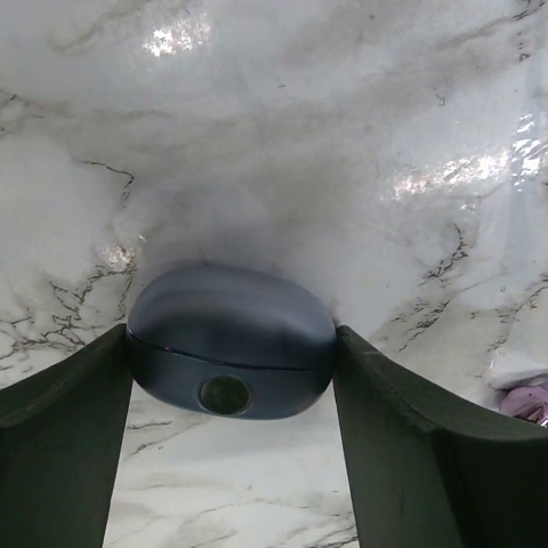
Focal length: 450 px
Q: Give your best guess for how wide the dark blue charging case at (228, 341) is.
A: 4.2cm.
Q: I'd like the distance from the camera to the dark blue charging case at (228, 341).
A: 12.0cm.
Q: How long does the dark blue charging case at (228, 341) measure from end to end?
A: 6.0cm.
